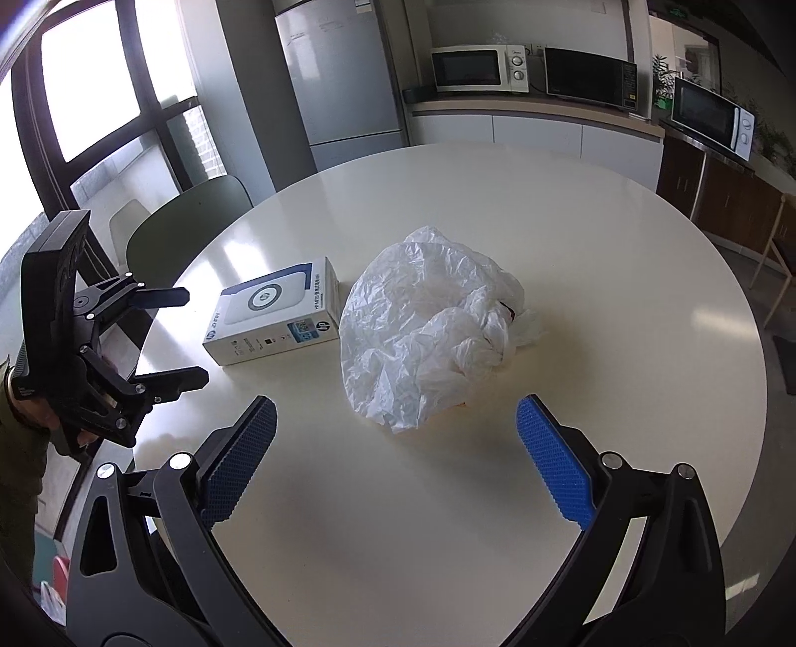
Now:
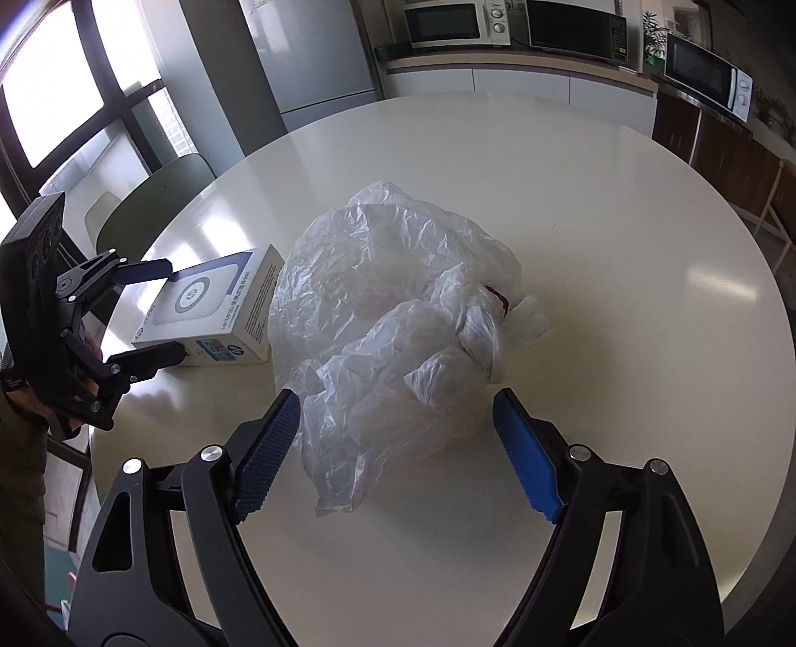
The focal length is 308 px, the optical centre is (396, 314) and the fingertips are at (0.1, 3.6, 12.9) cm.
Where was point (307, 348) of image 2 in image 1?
[374, 338]
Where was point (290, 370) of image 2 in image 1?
[354, 357]
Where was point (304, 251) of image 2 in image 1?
[375, 270]
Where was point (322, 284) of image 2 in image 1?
[392, 293]
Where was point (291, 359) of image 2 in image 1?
[356, 349]
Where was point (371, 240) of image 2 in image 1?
[425, 267]
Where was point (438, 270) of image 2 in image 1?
[468, 290]
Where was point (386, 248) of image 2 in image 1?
[435, 273]
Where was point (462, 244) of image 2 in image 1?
[485, 273]
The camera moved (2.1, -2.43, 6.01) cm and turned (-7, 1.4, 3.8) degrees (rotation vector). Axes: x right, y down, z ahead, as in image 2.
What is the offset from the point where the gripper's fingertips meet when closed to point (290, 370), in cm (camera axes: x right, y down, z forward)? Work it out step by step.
Same point in image 1: (354, 357)
Lens distortion: too large to triangulate
Depth ≈ 12.6 cm
Right of the camera ≈ -4.6 cm
Down from the camera ≈ 2.4 cm
From the fingertips = (right, down, depth) - fingertips = (-4.6, 2.4, 12.6) - (0.1, 3.6, 12.9) = (-4.7, -1.2, -0.3) cm
Would closing now pinch that exact spot? maybe
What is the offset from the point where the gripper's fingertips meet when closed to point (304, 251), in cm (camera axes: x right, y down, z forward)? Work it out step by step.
Same point in image 1: (375, 270)
Lens distortion: too large to triangulate
Depth ≈ 13.1 cm
Right of the camera ≈ -4.1 cm
Down from the camera ≈ -2.8 cm
From the fingertips = (right, down, depth) - fingertips = (-4.1, -2.8, 13.1) - (0.1, 3.6, 12.9) = (-4.2, -6.4, 0.2) cm
Would closing now pinch that exact spot? no
